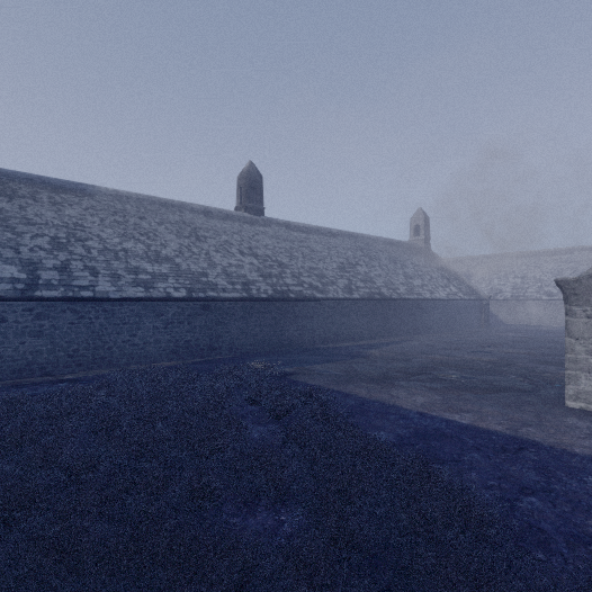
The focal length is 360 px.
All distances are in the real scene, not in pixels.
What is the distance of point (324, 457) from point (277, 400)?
336cm

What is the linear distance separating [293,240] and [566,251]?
3714 cm

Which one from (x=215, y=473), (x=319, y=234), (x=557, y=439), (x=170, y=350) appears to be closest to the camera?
(x=215, y=473)

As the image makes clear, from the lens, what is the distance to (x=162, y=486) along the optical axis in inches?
175

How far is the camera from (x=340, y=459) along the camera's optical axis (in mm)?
5599

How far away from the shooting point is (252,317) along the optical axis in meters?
18.6

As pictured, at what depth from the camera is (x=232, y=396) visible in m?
9.26

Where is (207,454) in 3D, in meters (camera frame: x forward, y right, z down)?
(5.57, -1.41, 2.50)

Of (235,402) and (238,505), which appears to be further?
(235,402)

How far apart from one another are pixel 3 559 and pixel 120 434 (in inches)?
125

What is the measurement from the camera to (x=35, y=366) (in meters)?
12.2

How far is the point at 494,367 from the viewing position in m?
15.3

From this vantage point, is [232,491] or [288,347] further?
[288,347]

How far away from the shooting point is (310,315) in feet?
70.2

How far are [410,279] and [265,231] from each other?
44.4ft

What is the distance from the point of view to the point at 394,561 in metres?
3.34

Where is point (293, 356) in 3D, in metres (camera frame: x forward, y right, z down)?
(17.67, -0.19, 2.97)

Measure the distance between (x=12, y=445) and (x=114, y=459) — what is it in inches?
66.0

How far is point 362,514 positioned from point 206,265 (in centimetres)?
1608

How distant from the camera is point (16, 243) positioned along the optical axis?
1350 centimetres

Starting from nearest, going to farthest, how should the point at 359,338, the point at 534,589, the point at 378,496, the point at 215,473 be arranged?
the point at 534,589 → the point at 378,496 → the point at 215,473 → the point at 359,338

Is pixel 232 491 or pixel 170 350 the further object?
pixel 170 350

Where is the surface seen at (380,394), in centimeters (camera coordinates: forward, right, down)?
(1065, 243, 287)
